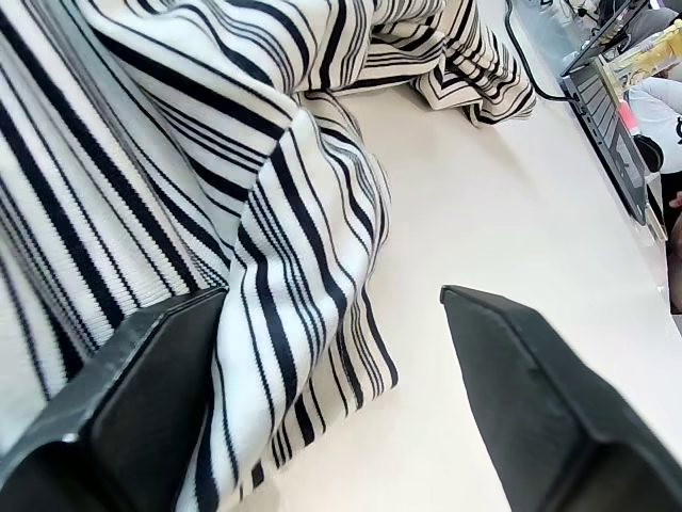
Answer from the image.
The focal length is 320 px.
Input: I want the one farther from the camera, point (245, 49) or point (435, 112). Answer in JSON.
Output: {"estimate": "point (435, 112)"}
Input: I want the one farther from the camera, point (181, 96) or point (32, 371). Answer in JSON.
Output: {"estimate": "point (181, 96)"}
Input: Tell me the distance from the viewpoint to point (44, 342). [cm] Answer in JSON.
Output: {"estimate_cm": 7.1}
Input: What depth would a depth sensor at the camera report for point (199, 305)? [cm] Answer in JSON.
Output: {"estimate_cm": 8.0}
Input: What's the range from the camera to point (63, 310)? [cm] Answer in JSON.
Output: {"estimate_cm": 7.5}
Input: Distance from point (32, 371) to point (181, 96)? [cm] Answer in JSON.
Output: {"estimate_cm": 7.6}
